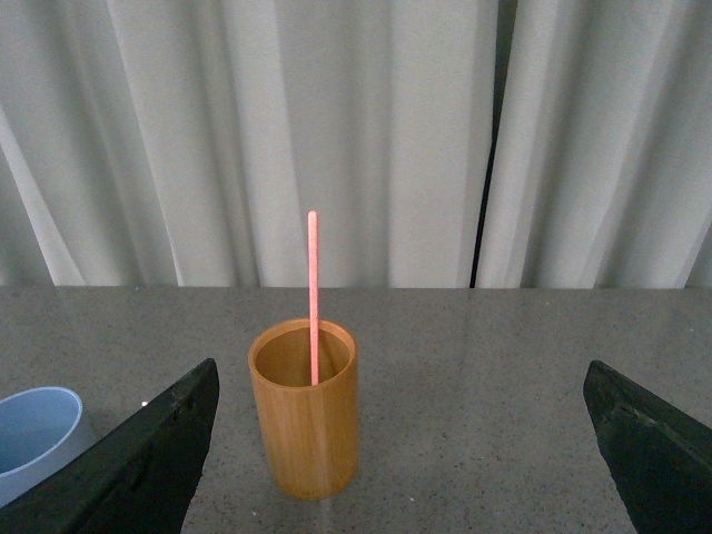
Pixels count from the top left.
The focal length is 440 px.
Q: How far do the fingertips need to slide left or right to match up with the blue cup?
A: left 251 mm
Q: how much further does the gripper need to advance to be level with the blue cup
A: 158 mm
